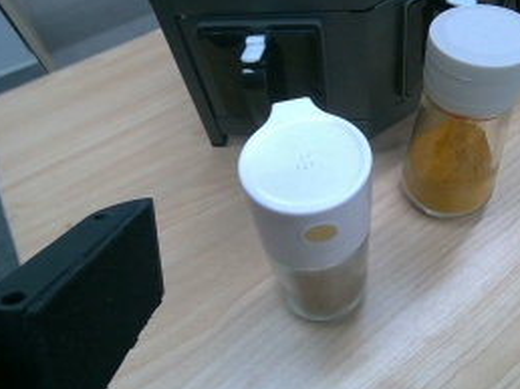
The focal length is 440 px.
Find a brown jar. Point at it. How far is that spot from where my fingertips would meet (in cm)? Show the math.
Where the fingertips would meet: pixel (356, 215), depth ≈ 11.4 cm
Brown jar: pixel (452, 164), depth ≈ 33.4 cm
Ahead = object depth - fingertip depth = 33.4 - 11.4 = 22.0 cm
Right of the fingertips ≈ 9.2 cm
Down from the fingertips ≈ -2.4 cm
Distance = √(ahead² + right² + down²) = √(22.0² + 9.2² + (-2.4)²) = 24.0 cm
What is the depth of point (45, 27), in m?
1.78
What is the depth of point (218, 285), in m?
0.38
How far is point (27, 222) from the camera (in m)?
0.43
